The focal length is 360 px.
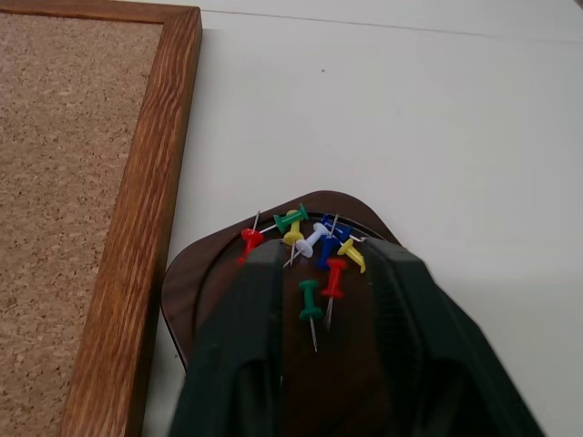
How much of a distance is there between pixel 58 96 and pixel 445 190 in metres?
0.188

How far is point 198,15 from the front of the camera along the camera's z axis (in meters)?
0.204

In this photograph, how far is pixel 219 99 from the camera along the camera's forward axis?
0.189 meters

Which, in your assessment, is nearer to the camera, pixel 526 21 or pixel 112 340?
pixel 112 340

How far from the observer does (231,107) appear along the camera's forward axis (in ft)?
0.611

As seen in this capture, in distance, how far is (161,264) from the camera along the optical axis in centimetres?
12.9

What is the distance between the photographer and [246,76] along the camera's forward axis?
0.659ft

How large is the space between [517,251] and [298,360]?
113mm

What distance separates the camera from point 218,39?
21.7cm

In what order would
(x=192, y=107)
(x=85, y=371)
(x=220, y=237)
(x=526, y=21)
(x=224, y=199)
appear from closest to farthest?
1. (x=85, y=371)
2. (x=220, y=237)
3. (x=224, y=199)
4. (x=192, y=107)
5. (x=526, y=21)

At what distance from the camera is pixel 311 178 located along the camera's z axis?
16.8cm

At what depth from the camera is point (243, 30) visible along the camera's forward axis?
225 mm

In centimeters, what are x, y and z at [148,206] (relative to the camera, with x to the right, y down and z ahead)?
(-5.2, -0.5, 13.4)

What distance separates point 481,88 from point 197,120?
6.89 inches

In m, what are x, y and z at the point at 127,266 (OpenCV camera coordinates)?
(-0.054, 0.016, 0.121)

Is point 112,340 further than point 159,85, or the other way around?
point 159,85

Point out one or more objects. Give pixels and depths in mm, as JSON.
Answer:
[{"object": "dark brown tray", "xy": [187, 287], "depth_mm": 123}]

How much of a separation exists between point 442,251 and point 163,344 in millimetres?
117
